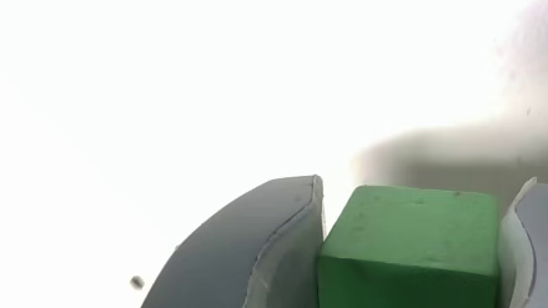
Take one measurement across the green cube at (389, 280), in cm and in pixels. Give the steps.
Actual size ≈ 3.9 cm
Endpoints: (318, 280), (498, 280)
Apparent size = 498 - 318 = 180 px
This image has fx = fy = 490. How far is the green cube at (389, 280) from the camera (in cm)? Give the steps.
Depth = focal length × actual size / apparent size = 490 × 3.9 / 180 = 10.6 cm
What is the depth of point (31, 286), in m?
0.311
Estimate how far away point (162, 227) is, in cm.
24.9
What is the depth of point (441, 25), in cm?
16.3
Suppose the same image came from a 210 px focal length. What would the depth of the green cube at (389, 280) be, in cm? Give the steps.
Depth = focal length × actual size / apparent size = 210 × 3.9 / 180 = 4.5 cm
